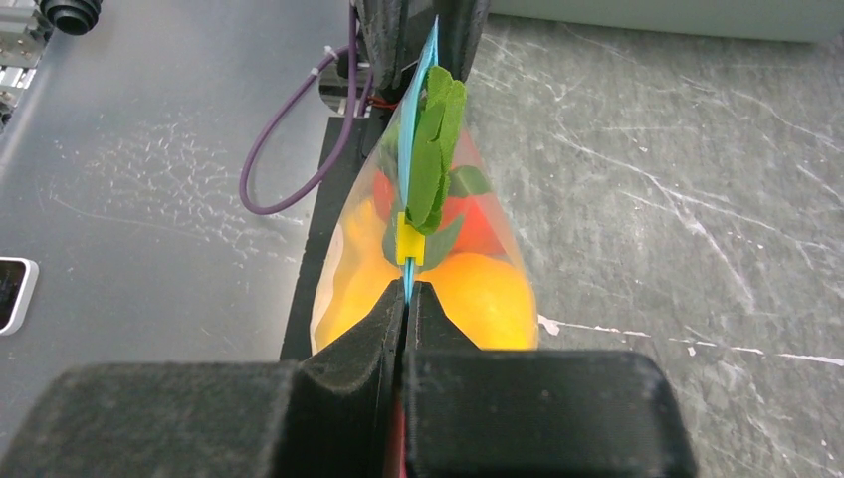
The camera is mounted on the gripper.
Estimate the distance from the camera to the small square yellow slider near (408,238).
5.4 in.

